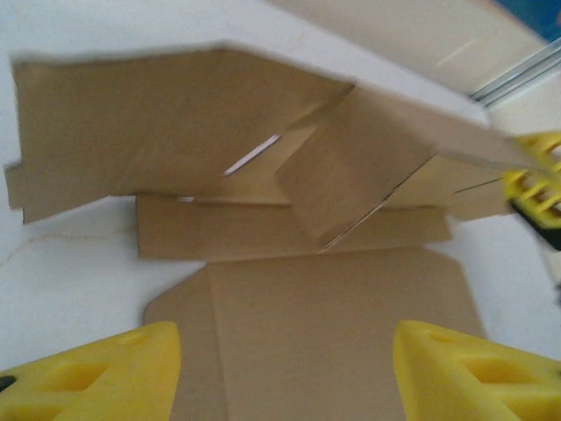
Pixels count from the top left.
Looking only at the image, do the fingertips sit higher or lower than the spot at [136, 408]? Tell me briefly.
In the image, the fingertips appear higher than the spot at [136, 408].
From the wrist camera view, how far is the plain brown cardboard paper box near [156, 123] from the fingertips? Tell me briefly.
9.1 cm, roughly.
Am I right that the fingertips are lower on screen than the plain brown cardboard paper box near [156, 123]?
Yes.
